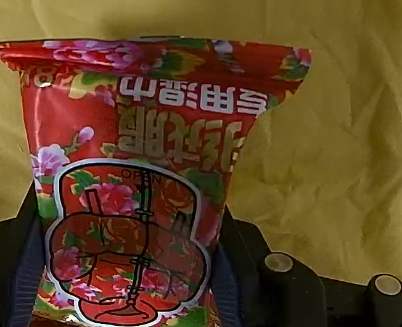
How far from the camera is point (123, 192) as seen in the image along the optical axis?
87 millimetres

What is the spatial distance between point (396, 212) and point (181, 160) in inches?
5.73

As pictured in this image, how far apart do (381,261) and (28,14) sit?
20.5 cm

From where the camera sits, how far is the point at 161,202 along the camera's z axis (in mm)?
89

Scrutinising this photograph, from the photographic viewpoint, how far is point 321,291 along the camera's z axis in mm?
77

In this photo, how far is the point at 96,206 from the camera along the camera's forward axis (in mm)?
88

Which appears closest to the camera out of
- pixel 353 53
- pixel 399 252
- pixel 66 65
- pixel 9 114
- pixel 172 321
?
pixel 66 65

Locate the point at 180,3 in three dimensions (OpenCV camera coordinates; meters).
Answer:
(-0.006, -0.059, 0.134)

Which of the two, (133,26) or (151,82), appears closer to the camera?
(151,82)

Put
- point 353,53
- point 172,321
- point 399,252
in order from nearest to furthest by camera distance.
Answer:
point 172,321
point 353,53
point 399,252

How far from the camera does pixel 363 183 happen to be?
172 millimetres

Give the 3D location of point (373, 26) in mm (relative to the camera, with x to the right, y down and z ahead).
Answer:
(82, -57, 155)

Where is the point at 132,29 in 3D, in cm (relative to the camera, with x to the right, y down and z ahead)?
(-2.5, -4.9, 13.2)

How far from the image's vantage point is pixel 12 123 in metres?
0.13

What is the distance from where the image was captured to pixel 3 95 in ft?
0.41

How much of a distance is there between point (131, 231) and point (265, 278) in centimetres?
3.3

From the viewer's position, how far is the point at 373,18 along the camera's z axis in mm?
155

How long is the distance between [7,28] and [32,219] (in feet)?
0.25

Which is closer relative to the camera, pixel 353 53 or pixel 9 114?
pixel 9 114

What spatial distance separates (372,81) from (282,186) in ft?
0.21

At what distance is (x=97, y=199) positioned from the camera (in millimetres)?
87

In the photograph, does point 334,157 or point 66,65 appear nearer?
point 66,65

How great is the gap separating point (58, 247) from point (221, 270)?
4.1cm
